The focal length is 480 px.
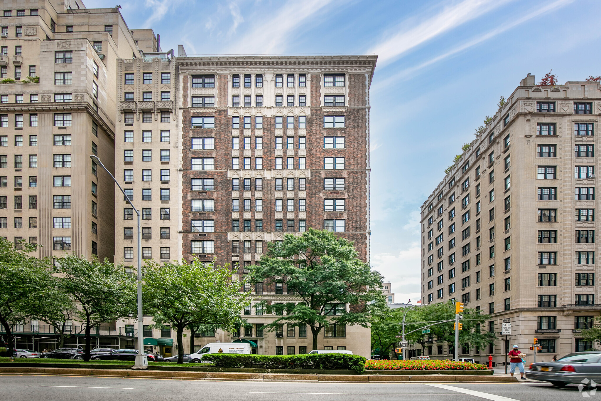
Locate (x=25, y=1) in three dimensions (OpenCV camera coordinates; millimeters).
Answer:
(-39630, -28606, 69750)

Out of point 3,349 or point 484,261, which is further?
point 484,261

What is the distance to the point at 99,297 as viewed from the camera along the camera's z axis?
3628cm

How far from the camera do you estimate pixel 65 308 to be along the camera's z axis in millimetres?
40312

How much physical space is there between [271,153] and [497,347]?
38920mm

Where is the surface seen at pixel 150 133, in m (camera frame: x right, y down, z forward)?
(-19.65, -8.81, 63.44)

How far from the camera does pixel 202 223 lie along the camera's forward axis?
61.7 metres

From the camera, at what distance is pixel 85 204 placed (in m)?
59.2

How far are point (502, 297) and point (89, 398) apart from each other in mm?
59882

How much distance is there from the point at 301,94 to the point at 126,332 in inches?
1476

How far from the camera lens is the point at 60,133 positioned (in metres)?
61.0

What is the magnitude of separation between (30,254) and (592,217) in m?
69.3

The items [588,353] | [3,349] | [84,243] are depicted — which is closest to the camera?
[588,353]

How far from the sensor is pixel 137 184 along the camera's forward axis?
62344 mm

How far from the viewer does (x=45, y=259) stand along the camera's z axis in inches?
1581

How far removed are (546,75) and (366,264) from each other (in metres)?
43.8

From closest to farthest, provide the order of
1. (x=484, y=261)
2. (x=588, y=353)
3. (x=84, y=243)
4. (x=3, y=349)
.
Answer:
(x=588, y=353) → (x=3, y=349) → (x=84, y=243) → (x=484, y=261)

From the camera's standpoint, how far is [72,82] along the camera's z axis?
61.9m

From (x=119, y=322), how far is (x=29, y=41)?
39.5m

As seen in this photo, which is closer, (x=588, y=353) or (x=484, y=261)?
(x=588, y=353)

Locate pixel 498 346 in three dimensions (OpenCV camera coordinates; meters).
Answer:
(25.86, 19.02, 63.09)

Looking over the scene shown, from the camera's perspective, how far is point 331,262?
158 ft
